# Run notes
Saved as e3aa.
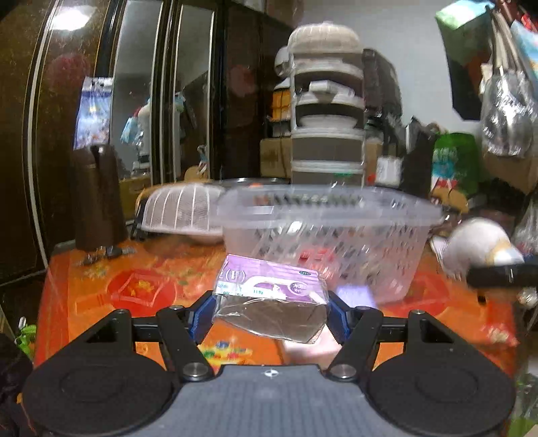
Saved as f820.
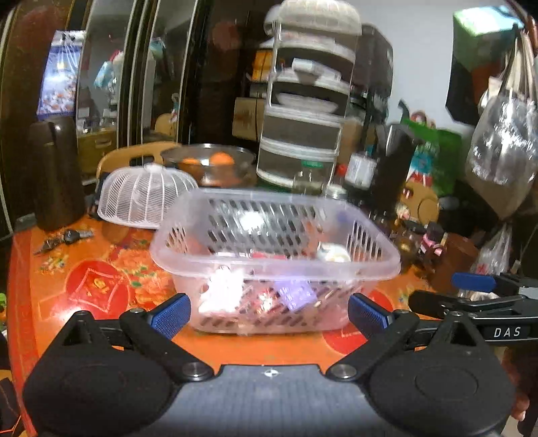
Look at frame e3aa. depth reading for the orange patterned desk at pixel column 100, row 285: 0.346 meters
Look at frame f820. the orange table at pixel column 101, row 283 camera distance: 0.339 meters
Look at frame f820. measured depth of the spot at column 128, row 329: 0.077 meters
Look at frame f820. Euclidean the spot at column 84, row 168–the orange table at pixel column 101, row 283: 1.120 meters
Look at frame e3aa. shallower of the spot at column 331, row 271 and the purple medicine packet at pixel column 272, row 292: the purple medicine packet at pixel column 272, row 292
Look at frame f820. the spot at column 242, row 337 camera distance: 0.310 meters
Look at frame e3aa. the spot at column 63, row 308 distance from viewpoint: 0.269 meters
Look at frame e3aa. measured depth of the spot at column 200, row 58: 1.038 meters
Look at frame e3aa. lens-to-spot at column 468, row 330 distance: 0.224 meters
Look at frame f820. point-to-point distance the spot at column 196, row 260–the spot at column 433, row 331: 0.195 meters
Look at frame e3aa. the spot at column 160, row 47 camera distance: 0.875 meters
